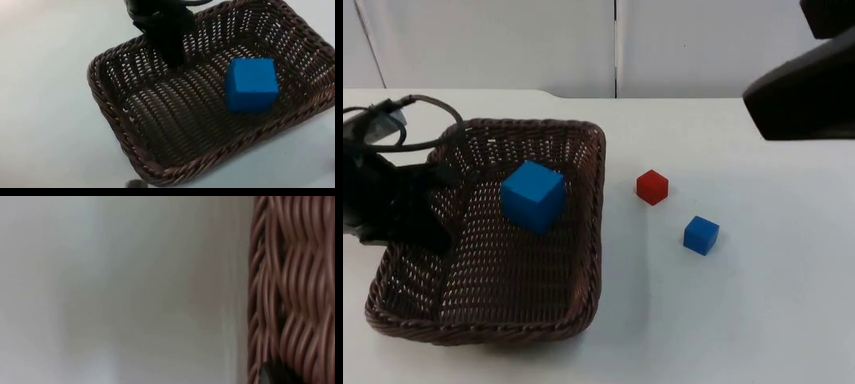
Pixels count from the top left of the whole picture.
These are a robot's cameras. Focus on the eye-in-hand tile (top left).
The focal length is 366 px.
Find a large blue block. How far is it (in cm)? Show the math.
Position in the image: (252, 85)
Edges: (251, 58), (251, 112)
Span in the image = 112 - 58 = 54 px
Real span ≈ 7.3 cm
Distance from the camera = focal length · real span / span in the image = 366 · 7.3 / 54 = 49.5 cm
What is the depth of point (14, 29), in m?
0.602
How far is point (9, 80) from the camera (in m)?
0.543
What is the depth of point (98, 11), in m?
0.633
